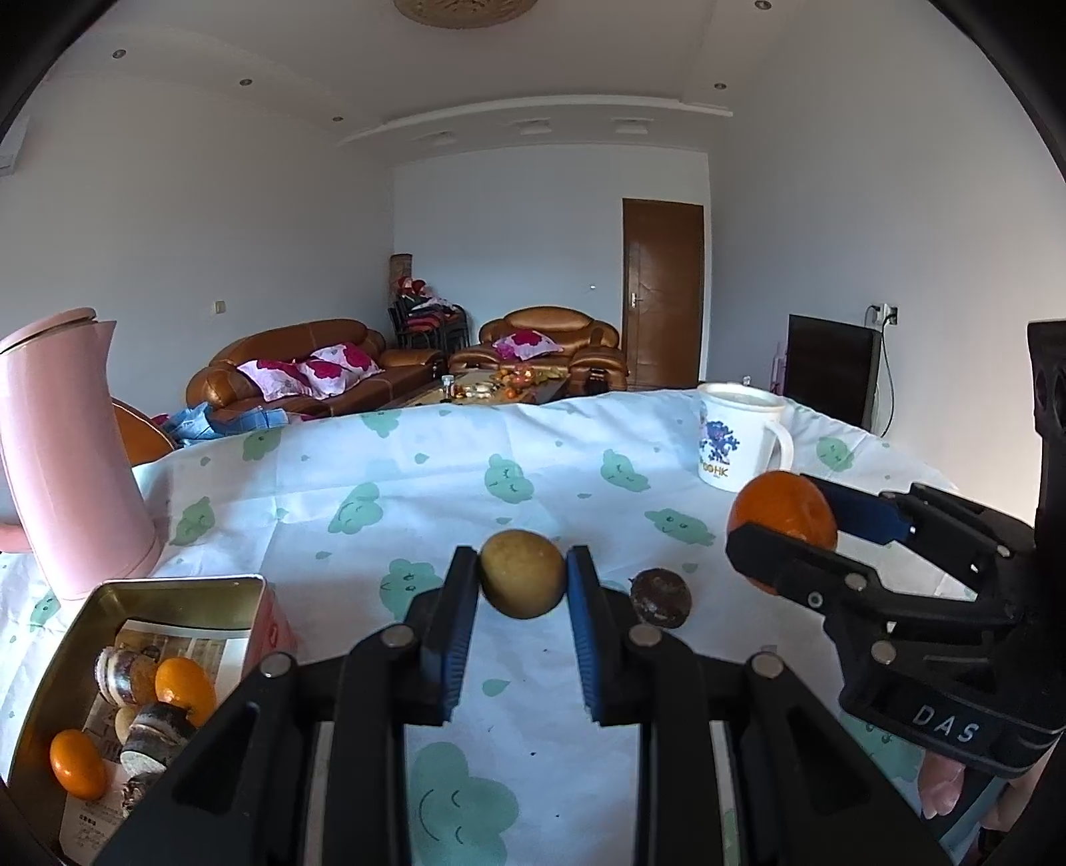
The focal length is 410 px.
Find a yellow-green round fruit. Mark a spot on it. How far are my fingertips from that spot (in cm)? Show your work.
Where the fingertips would meet: pixel (520, 561), depth ≈ 13.1 cm
Yellow-green round fruit: pixel (522, 571), depth ≈ 10.9 cm
Forward = object depth - fingertip depth = 10.9 - 13.1 = -2.2 cm
Right of the fingertips ≈ 0.1 cm
Down from the fingertips ≈ -0.3 cm
Total distance = sqrt(forward^2 + right^2 + down^2) = sqrt((-2.2)^2 + 0.1^2 + (-0.3)^2) = 2.2 cm
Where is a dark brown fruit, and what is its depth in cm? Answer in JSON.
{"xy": [658, 595], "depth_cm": 21.4}
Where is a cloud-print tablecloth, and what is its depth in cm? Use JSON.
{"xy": [414, 479], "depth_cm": 38.3}
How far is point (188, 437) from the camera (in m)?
1.014
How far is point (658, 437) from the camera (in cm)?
45.5
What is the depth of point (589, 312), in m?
4.078
